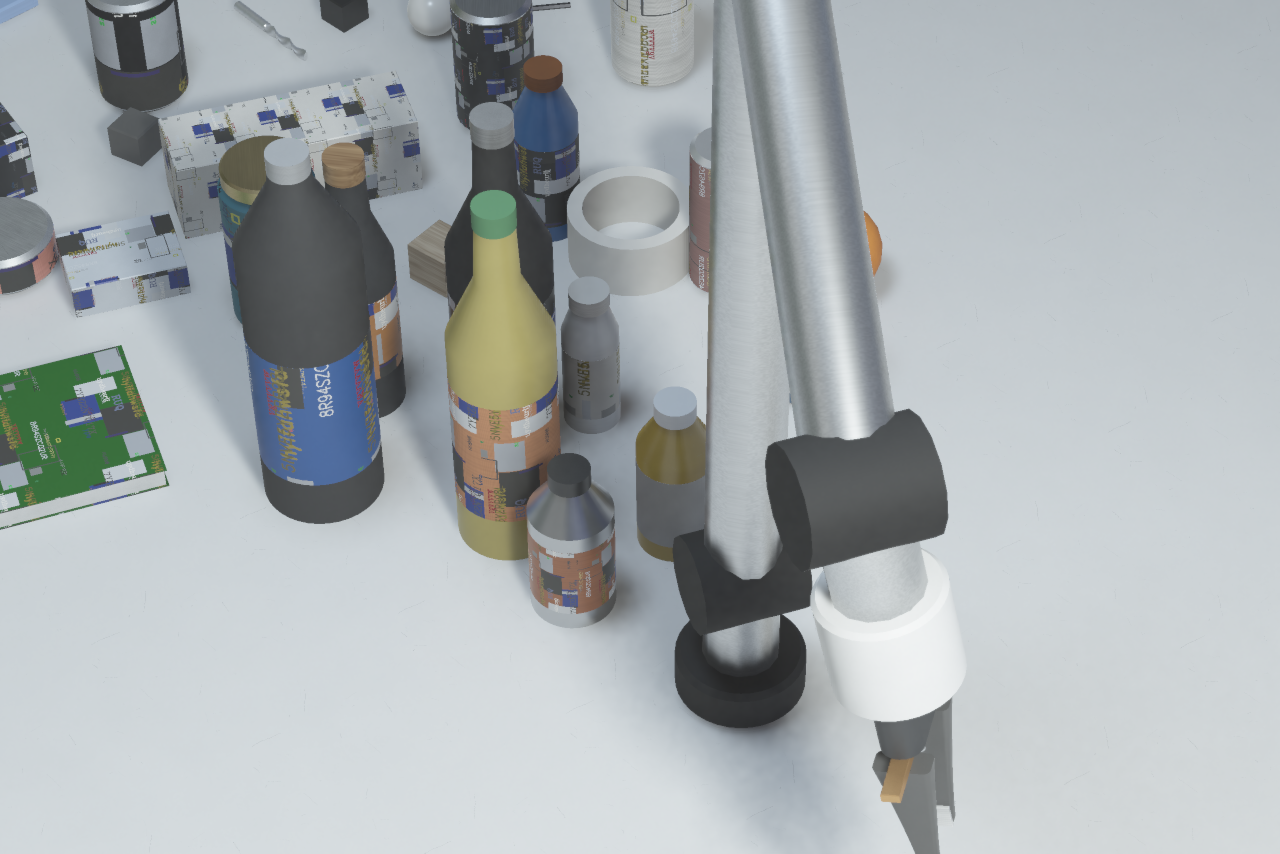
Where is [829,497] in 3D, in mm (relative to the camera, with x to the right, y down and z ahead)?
(95, 35, 1556)

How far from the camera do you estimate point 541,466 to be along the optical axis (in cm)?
216.2

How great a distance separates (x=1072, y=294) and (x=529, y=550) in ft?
1.72

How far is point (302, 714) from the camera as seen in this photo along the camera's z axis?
211.6 cm

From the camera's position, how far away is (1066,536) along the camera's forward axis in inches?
87.69

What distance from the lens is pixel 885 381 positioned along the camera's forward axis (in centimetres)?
159.2

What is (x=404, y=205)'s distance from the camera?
2.49 meters

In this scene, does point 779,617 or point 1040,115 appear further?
point 1040,115

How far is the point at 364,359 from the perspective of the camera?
7.100 ft

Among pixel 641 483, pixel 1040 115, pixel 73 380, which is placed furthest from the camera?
pixel 1040 115

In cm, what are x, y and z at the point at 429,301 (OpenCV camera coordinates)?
(-16.3, -9.7, 241.1)

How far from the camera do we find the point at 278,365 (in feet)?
7.01

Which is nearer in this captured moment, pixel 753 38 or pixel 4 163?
pixel 753 38

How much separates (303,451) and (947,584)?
69.0 centimetres

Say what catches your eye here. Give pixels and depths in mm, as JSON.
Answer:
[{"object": "block", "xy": [135, 136], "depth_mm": 2509}, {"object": "bottle", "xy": [670, 472], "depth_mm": 2149}]

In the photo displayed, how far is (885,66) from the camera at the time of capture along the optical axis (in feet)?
8.58

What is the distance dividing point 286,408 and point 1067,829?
608 mm

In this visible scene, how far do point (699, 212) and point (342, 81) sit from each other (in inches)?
13.20
